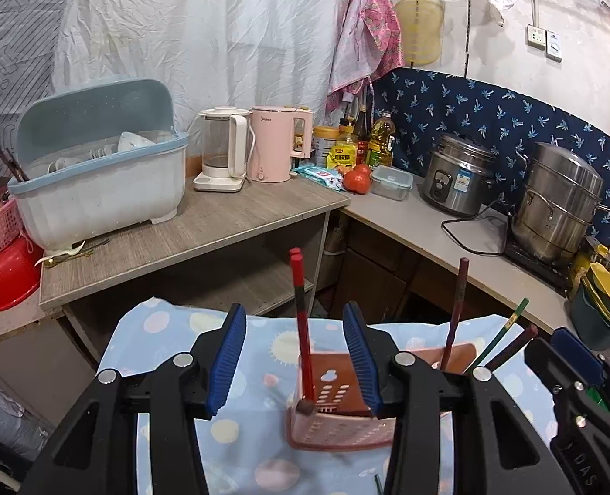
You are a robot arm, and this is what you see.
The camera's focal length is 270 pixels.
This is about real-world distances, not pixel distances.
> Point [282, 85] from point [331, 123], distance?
13.2 inches
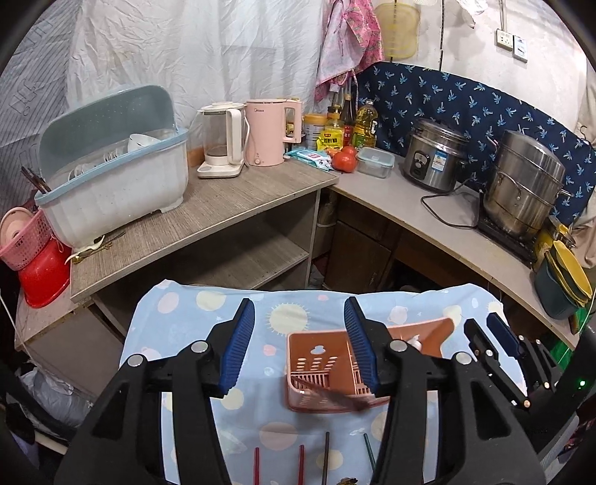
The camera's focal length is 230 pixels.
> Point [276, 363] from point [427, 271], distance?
24.0 inches
